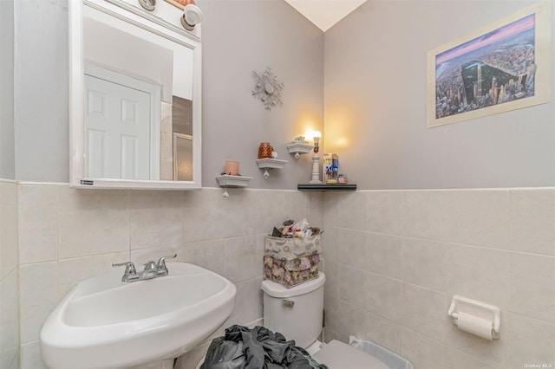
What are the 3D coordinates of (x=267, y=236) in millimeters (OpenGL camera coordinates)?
(-61, -320, -1383)

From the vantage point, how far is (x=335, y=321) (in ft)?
5.29

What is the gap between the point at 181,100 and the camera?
1.08 m

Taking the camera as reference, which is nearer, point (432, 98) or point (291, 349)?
point (291, 349)

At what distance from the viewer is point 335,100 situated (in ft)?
5.64

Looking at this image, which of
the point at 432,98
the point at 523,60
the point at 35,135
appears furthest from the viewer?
the point at 432,98

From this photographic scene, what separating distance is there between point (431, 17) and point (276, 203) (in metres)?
1.36

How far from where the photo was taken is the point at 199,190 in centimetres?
116

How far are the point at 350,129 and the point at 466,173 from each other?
28.7 inches

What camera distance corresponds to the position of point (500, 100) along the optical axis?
102cm

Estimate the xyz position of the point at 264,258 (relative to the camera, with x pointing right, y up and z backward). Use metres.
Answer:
(-0.08, -0.45, -1.39)

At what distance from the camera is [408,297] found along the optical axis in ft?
4.17

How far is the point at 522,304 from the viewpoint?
94 centimetres

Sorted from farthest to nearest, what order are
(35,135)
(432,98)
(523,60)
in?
(432,98) > (523,60) > (35,135)

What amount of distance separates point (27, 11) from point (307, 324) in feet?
6.01

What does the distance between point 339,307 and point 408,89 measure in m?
1.48

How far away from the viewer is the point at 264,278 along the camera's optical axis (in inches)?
54.9

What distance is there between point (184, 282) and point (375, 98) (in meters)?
1.52

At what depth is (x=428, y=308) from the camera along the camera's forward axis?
1.19 m

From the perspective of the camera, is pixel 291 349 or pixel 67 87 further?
pixel 291 349

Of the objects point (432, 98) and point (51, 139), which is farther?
point (432, 98)

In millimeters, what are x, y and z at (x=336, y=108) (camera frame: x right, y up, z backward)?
(441, 572, -1711)

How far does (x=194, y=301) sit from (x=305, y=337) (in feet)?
2.36
